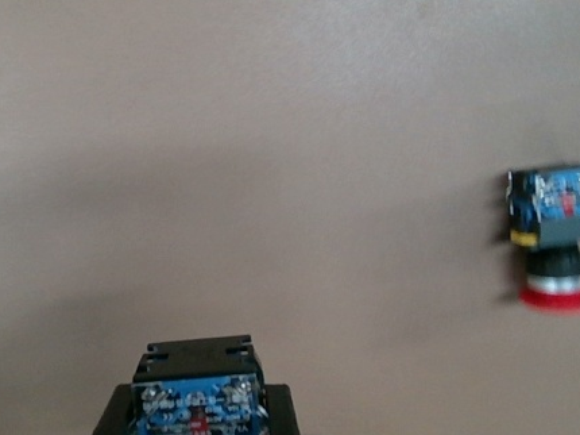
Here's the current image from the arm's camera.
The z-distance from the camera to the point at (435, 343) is 13 inches.
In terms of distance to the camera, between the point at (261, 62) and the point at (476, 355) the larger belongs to the point at (476, 355).
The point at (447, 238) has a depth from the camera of 12 inches.
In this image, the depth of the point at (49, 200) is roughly 11 inches.
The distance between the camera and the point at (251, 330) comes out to 12 inches.
